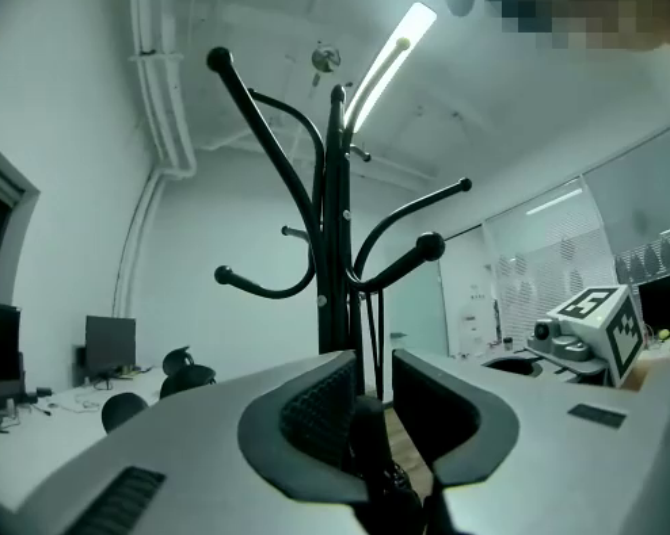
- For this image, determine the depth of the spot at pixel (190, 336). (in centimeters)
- It's 203.4 cm away.
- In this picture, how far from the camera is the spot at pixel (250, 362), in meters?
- I'd estimate 2.189 m.
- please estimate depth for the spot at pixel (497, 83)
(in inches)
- The depth is 56.8 in.
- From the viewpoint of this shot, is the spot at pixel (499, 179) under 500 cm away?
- yep
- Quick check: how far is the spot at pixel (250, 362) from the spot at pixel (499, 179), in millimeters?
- It comes to 3889 mm.
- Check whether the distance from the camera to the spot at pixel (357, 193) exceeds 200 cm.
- yep
